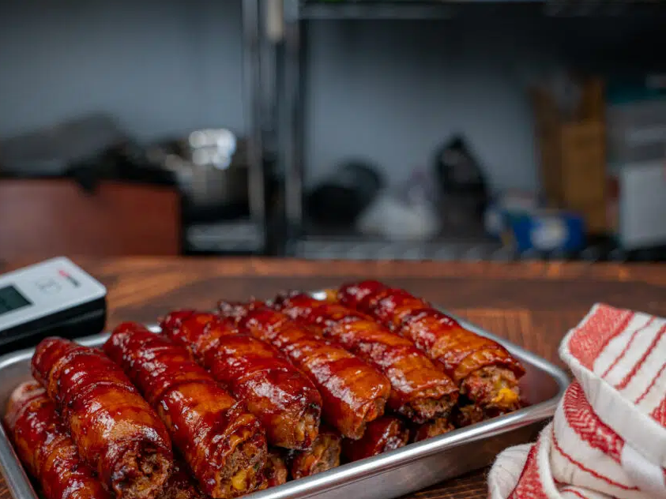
- the bbq glazed roll near (383, 355) distance from viewpoint: 0.646m
- the bbq glazed roll near (383, 355) ↔ the bacon wrapped roll near (442, 343) distance: 0.037m
- the bacon wrapped roll near (442, 343) distance from viewpoint: 0.659m
